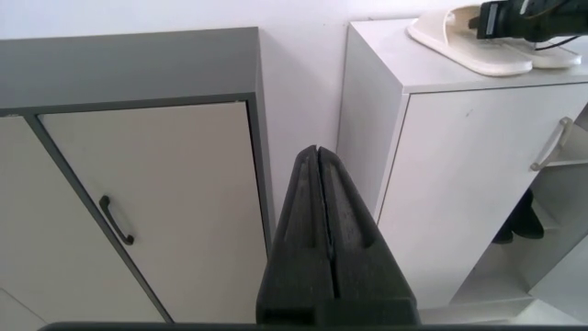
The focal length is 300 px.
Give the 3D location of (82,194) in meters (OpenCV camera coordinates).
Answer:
(-0.316, 0.037, 0.438)

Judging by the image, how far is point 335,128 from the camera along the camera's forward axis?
2.457 ft

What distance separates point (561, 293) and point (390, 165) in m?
0.70

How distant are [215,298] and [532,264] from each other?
0.85 m

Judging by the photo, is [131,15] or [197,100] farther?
[131,15]

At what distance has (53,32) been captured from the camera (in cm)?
54.9

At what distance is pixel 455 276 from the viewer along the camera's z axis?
2.320 ft

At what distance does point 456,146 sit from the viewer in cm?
44.0

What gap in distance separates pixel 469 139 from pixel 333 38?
0.33 meters

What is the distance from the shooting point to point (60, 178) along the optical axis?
416 millimetres

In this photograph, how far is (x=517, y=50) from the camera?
0.43 meters

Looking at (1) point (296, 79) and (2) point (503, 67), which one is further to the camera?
(1) point (296, 79)

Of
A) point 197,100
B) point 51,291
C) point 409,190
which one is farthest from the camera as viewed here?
point 51,291

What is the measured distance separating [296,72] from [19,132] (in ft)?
1.57

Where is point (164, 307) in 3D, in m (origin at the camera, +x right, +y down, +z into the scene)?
(-0.301, 0.321, 0.686)

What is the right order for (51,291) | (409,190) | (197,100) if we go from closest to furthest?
1. (197,100)
2. (409,190)
3. (51,291)

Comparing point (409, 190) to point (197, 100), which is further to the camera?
point (409, 190)

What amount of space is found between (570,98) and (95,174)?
0.67 m

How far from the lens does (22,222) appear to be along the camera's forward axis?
0.47 meters

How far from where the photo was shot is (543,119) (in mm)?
423

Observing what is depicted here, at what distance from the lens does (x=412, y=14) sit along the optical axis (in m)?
0.58

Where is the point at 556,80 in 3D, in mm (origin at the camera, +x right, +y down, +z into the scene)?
(341, -116, 383)

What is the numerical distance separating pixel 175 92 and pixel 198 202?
0.18 meters
